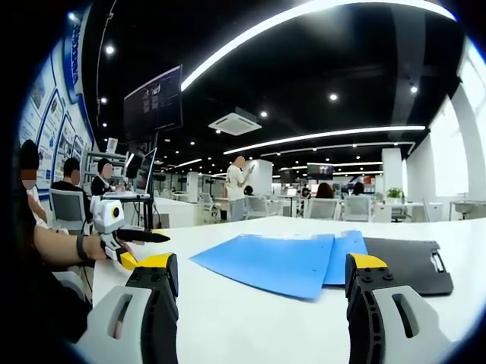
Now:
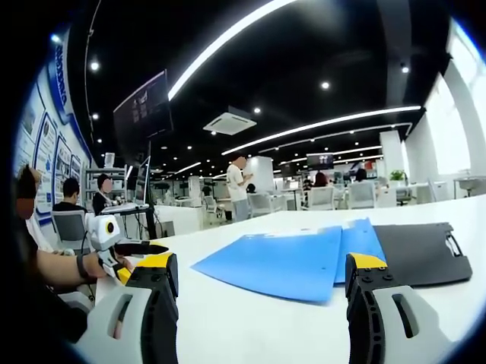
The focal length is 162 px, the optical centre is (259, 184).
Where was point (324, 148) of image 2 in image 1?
[325, 159]
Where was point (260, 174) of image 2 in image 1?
[259, 177]
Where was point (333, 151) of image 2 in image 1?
[334, 163]
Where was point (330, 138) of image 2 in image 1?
[332, 149]
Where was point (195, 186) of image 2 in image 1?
[193, 182]
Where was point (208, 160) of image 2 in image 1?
[209, 158]
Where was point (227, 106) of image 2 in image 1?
[234, 107]
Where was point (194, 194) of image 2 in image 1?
[191, 190]
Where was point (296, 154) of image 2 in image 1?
[297, 162]
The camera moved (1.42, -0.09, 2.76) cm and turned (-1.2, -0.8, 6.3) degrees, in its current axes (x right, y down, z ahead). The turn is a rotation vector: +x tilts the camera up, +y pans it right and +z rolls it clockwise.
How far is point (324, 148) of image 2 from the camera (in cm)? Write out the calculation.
Match in image 1: (325, 159)
Lens distortion: too large to triangulate
Depth by eye ≈ 522.7 cm
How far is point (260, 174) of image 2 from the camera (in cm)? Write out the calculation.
Match in image 1: (259, 177)
Lens distortion: small
Corrected for the turn = (259, 177) rotated by (1.2, 0.8, -6.3) degrees = (260, 174)
Parallax in x = 260 − 260 = 0 px, too small to triangulate
Depth by eye ≈ 515.1 cm
